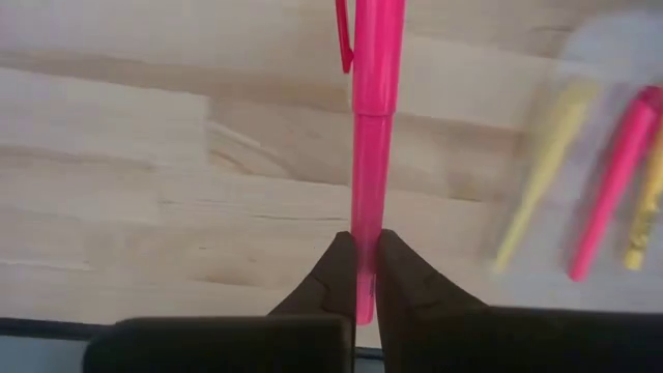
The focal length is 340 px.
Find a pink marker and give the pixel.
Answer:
[369,123]

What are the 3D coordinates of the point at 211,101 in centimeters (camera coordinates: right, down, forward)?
(-6.7, -5.1, 19.3)

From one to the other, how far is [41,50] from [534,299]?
0.37 metres

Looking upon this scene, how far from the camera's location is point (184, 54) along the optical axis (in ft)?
0.59

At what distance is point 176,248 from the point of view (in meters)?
0.24

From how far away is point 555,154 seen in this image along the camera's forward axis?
20.3 cm

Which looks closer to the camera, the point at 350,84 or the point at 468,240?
the point at 350,84

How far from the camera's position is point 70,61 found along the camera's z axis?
182mm

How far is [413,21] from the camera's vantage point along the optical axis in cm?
17.5

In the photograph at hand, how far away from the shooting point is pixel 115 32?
0.18 meters

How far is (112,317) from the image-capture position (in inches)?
10.56

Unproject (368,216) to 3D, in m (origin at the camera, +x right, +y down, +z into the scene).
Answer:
(0.012, 0.008, 0.097)

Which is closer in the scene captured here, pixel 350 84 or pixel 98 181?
pixel 350 84

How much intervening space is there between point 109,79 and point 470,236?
9.79 inches

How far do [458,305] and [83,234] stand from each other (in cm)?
26.0

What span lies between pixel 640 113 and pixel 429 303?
20.5 centimetres

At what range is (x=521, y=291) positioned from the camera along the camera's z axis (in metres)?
0.26

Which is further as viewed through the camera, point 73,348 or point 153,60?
point 73,348
